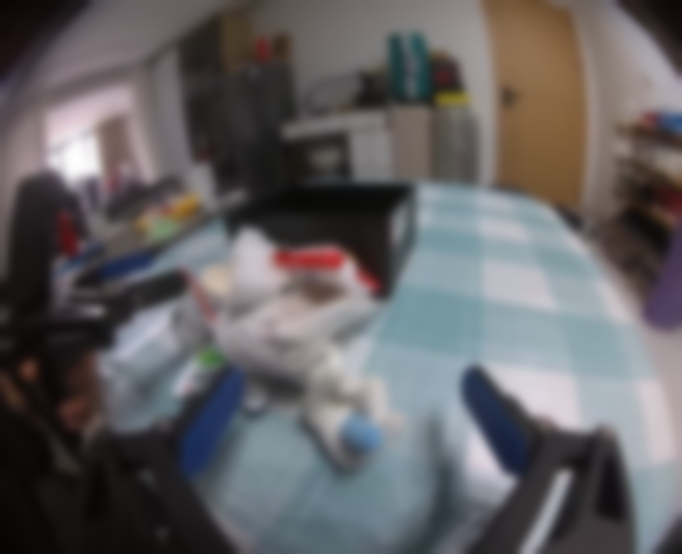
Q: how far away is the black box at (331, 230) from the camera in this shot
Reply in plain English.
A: I'd say 7.8 inches.
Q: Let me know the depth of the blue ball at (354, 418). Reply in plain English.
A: Maybe 4.3 inches.
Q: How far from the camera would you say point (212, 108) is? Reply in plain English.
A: Close to 76.0 inches.
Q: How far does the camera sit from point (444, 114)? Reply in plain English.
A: The camera is 55.9 inches from point (444, 114).
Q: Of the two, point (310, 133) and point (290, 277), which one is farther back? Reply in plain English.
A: Point (310, 133) sits farther back.
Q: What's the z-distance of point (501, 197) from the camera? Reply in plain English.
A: 18.5 inches, roughly.
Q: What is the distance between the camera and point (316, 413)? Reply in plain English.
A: I'd estimate 4.6 inches.
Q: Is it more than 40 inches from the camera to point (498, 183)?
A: Yes
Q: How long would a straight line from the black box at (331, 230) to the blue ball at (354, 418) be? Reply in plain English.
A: Straight line: 5.5 inches.
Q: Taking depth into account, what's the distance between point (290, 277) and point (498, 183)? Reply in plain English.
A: Roughly 95.5 inches.
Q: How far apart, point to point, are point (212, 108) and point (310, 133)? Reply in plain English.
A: It comes to 51.1 inches.
